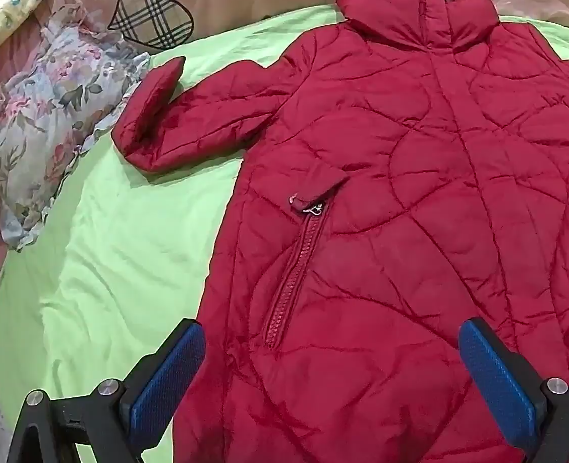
Quick sanity check: the spot at (169, 291) more than 70 centimeters out from the camera?
1. No
2. Yes
Answer:
1
the depth at the spot at (343, 424)?
1. 2 centimeters
2. 4 centimeters
3. 8 centimeters
4. 18 centimeters
Answer:
4
Quick one: depth of the spot at (174, 76)?
1. 44 centimeters
2. 23 centimeters
Answer:
1
What's the z-distance of the spot at (331, 251) from the camera?
1. 27 centimeters
2. 42 centimeters
Answer:
1
Determine whether the spot at (166, 449) or the spot at (454, 79) is closer to the camera.
1. the spot at (454, 79)
2. the spot at (166, 449)
Answer:
2
Camera distance of the spot at (550, 160)?
1. 23 centimeters
2. 47 centimeters
Answer:
1
